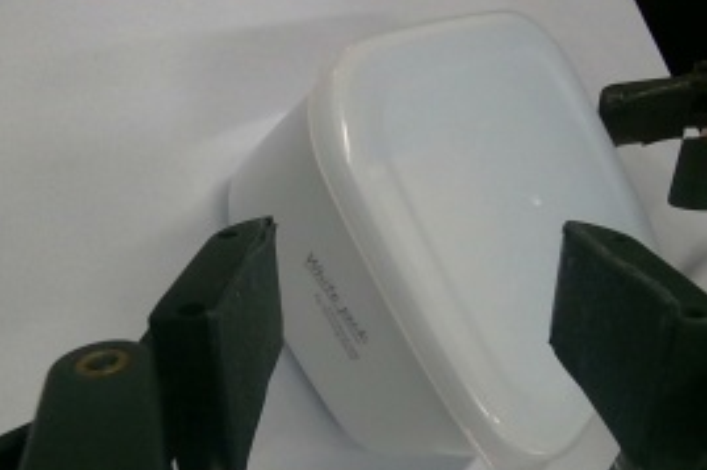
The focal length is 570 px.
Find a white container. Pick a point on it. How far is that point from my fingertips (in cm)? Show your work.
Where the fingertips would meet: at (406, 253), depth ≈ 10.8 cm
White container: at (421, 177), depth ≈ 13.3 cm
Ahead = object depth − fingertip depth = 13.3 − 10.8 = 2.5 cm
Right of the fingertips ≈ 0.5 cm
Down from the fingertips ≈ -1.9 cm
Distance = √(ahead² + right² + down²) = √(2.5² + 0.5² + (-1.9)²) = 3.2 cm
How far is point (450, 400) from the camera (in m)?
0.126
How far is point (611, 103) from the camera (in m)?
0.215
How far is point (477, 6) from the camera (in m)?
0.304
